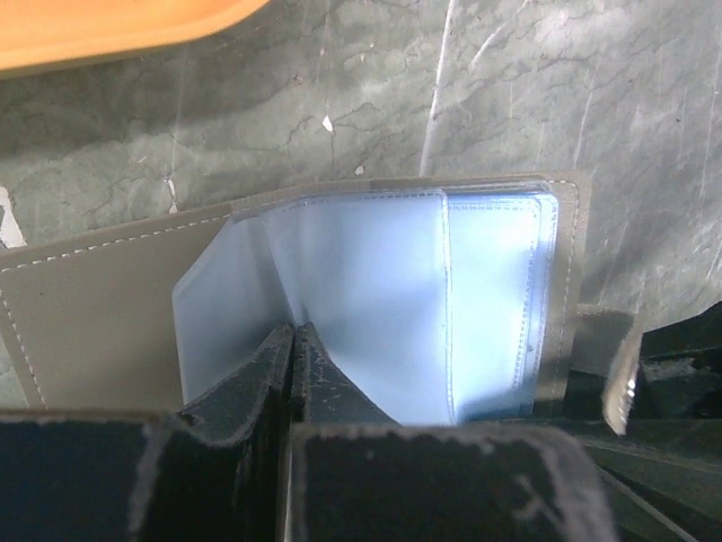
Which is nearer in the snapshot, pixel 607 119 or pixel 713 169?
pixel 607 119

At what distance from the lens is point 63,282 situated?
113 millimetres

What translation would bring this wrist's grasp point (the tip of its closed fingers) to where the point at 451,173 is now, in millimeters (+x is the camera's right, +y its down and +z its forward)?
(51, -51, 21)

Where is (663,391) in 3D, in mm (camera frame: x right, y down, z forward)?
(90, 36, 153)

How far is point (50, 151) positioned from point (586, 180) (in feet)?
0.637

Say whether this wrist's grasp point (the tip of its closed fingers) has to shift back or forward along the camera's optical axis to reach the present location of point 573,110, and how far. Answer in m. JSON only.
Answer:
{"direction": "forward", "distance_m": 0.044}

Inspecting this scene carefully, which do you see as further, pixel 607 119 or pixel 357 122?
pixel 607 119

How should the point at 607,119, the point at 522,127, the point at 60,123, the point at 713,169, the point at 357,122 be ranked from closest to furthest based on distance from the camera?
the point at 60,123
the point at 357,122
the point at 522,127
the point at 607,119
the point at 713,169

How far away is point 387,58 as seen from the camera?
143mm

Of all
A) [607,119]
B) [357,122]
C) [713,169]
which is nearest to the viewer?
[357,122]

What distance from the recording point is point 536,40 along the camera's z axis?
0.562ft

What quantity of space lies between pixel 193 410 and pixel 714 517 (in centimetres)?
13.0

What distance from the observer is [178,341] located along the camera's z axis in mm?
131

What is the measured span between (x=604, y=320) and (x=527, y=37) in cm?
9.7

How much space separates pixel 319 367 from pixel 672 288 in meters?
0.250

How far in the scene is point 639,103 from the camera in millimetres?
213

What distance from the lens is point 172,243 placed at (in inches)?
4.89

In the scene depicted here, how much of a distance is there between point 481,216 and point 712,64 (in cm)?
18.4

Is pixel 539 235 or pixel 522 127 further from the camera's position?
pixel 522 127

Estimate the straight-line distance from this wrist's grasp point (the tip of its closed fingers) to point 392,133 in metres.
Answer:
0.067

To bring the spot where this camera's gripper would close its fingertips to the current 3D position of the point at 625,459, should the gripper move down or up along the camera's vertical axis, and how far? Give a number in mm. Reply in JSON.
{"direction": "down", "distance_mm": 30}

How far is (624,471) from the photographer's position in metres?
0.134

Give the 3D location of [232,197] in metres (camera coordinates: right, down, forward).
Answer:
(-0.035, -0.020, 0.130)

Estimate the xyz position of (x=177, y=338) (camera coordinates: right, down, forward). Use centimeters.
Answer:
(-5.1, 1.9, 13.1)

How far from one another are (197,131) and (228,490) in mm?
96

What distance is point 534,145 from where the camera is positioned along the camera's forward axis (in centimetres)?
18.6

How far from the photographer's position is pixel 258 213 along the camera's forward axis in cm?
13.1
